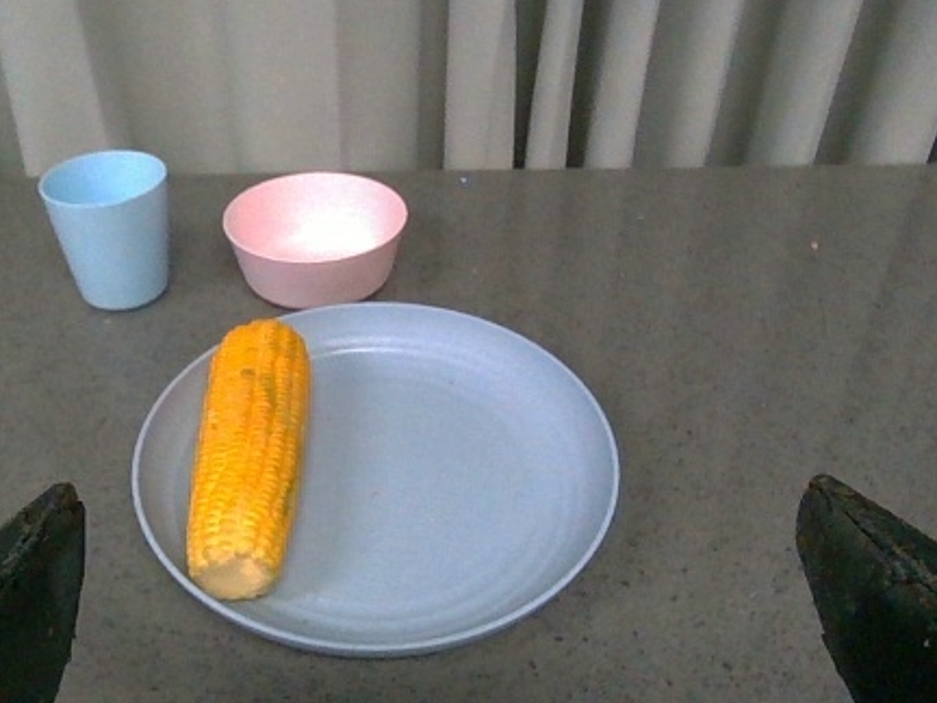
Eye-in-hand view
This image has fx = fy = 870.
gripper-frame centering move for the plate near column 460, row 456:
0.038 m to the right, then 0.210 m down.
